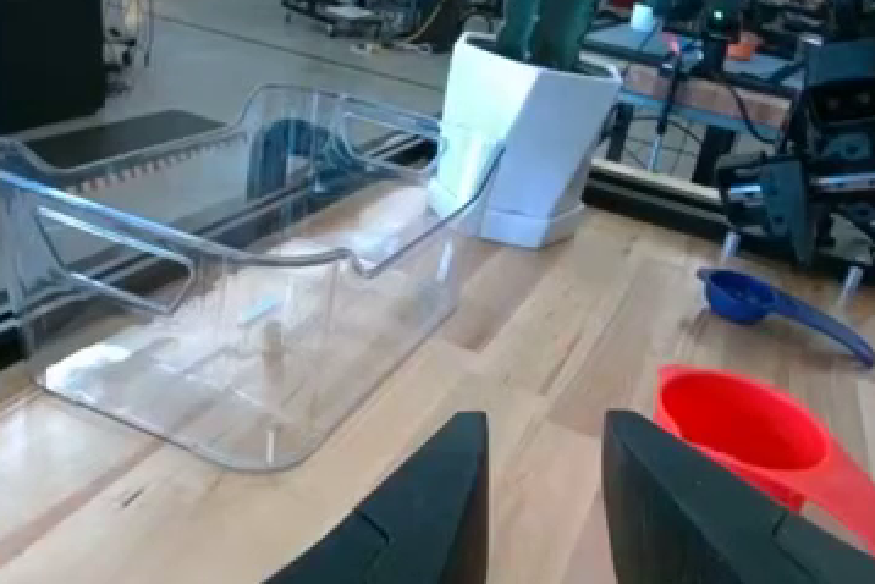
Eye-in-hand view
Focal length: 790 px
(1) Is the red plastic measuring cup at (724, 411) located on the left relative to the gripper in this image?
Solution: No.
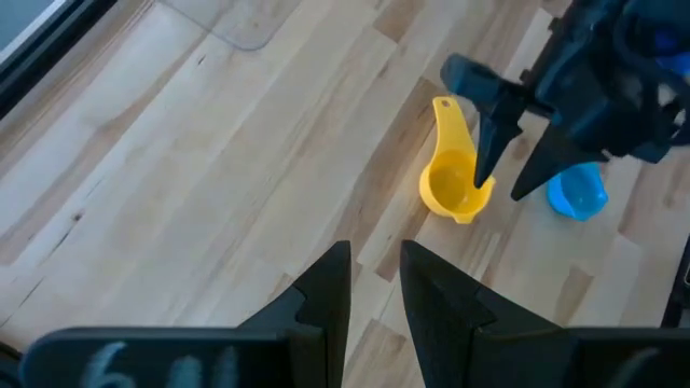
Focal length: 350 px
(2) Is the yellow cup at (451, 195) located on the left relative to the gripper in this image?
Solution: No.
